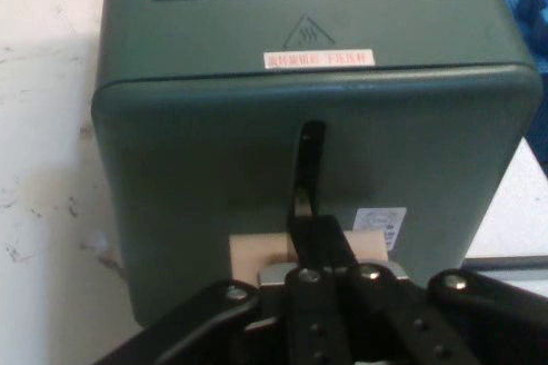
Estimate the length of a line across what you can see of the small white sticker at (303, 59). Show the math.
Real size ≈ 3.0 cm
Edge pixels: (263, 61), (373, 57)
Size in pixels = √((373 - 263)² + (61 - 57)²) = 110 px
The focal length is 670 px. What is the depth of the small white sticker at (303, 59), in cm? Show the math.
Depth = focal length · real size / size in pixels = 670 · 3.0 / 110 = 18.3 cm
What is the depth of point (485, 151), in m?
0.20
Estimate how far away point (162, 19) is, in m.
0.20
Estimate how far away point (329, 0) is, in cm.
20.3
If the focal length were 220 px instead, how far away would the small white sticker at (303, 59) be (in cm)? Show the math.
Depth = focal length · real size / size in pixels = 220 · 3.0 / 110 = 6.0 cm
